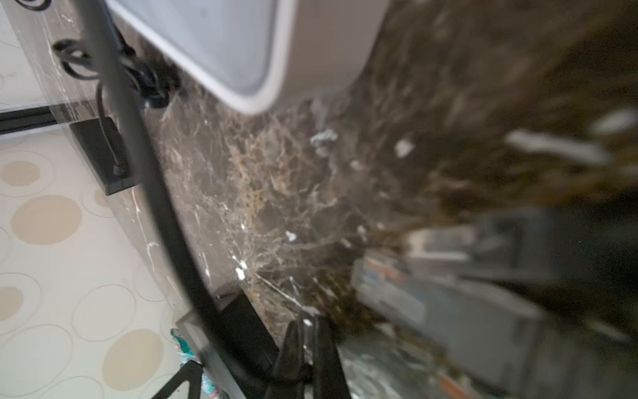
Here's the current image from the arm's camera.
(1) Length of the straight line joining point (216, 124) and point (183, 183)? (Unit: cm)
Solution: 6.6 cm
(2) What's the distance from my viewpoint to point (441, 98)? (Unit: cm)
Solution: Its depth is about 3.9 cm.
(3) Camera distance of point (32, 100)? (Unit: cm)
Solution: It's about 49.9 cm away.
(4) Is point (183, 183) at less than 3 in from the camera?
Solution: Nope
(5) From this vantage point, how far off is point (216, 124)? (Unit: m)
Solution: Estimated at 0.087 m.
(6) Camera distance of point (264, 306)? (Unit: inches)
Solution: 5.2 in.
